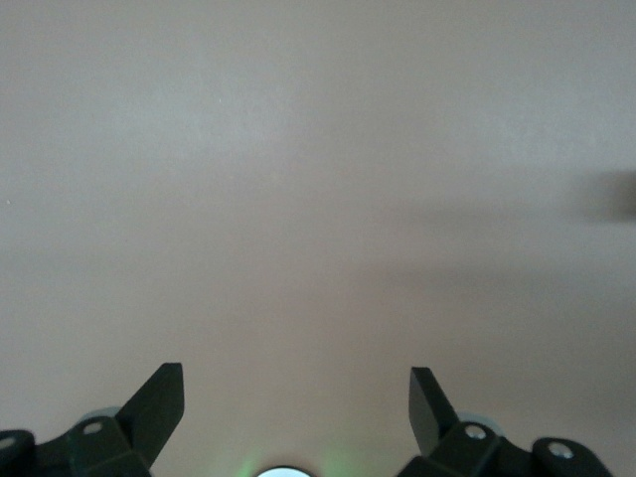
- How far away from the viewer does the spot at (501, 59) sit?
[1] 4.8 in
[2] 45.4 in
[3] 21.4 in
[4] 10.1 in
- [3]
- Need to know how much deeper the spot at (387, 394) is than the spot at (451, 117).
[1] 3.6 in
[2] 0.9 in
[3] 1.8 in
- [1]
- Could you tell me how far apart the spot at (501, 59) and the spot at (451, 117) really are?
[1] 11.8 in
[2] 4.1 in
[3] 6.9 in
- [2]
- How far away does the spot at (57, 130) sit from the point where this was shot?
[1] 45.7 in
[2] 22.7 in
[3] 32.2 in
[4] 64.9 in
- [2]
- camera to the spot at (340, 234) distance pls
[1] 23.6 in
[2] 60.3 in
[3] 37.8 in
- [1]
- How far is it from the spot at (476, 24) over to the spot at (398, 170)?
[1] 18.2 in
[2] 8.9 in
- [2]
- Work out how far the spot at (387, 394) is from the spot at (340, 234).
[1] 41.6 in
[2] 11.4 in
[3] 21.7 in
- [2]
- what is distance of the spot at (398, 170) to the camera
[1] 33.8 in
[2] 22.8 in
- [2]
